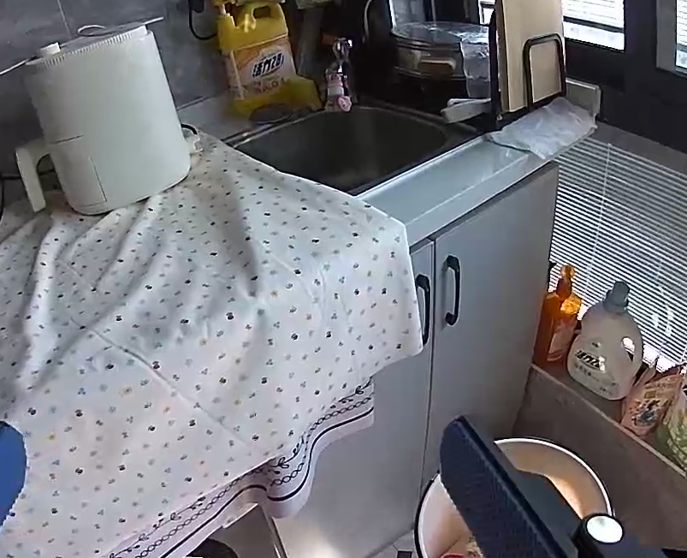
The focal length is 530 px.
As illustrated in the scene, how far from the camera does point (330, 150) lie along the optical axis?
102.1cm

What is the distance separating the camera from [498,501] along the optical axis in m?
0.092

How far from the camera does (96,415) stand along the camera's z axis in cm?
44.8

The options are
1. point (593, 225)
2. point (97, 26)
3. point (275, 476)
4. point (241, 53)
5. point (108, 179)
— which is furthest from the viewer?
point (593, 225)

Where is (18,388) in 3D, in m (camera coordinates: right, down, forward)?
(-0.313, 0.111, 0.437)

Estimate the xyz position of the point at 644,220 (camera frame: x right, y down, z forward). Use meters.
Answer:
(0.595, -0.107, 0.899)

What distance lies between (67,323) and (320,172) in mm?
630

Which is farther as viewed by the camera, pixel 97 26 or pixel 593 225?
pixel 593 225

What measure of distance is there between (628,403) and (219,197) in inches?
34.76

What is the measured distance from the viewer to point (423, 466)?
3.355 feet

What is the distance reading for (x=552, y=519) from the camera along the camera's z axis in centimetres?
8.0

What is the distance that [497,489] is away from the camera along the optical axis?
9.3 centimetres

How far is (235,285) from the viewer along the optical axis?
550 mm

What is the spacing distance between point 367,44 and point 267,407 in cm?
72.0

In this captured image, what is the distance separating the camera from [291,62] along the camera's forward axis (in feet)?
3.303

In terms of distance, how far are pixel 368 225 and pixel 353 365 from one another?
0.168 m

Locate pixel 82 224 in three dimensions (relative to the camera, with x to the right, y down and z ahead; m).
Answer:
(-0.387, -0.082, 0.715)

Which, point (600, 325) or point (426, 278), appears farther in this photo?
point (600, 325)

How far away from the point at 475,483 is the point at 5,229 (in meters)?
0.866

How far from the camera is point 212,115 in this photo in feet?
3.291

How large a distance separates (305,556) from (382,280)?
61.7 cm

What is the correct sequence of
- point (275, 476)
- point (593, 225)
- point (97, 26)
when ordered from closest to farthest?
point (275, 476) → point (97, 26) → point (593, 225)
